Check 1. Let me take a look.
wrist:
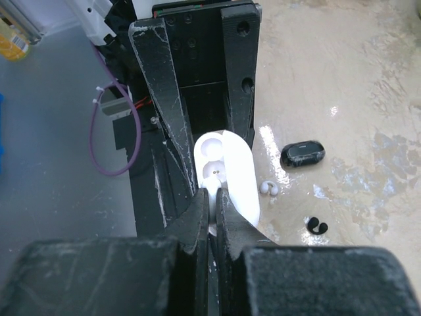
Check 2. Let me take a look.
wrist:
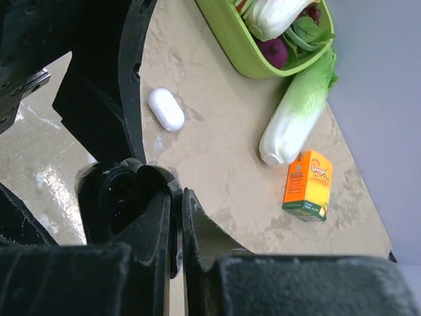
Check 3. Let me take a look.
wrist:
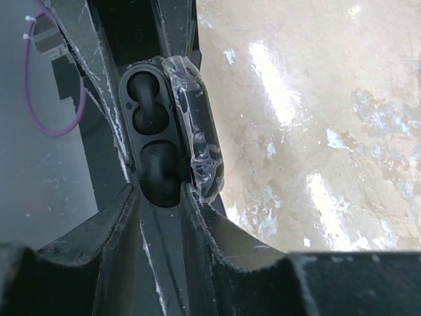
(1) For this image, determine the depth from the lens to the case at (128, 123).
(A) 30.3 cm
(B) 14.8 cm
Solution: (B)
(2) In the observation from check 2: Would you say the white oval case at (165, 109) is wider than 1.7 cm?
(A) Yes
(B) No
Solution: (A)
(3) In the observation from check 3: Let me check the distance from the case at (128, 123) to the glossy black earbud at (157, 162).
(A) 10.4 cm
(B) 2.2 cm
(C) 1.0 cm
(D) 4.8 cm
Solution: (B)
